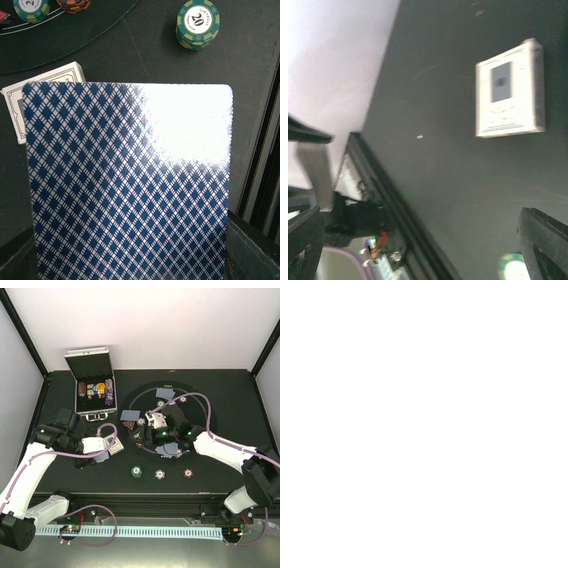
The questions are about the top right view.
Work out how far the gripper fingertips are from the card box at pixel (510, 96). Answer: 18.3 centimeters
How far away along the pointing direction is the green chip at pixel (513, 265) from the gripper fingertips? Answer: 6.0 centimeters
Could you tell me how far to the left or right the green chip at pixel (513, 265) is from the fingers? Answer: right: 8.2 centimeters
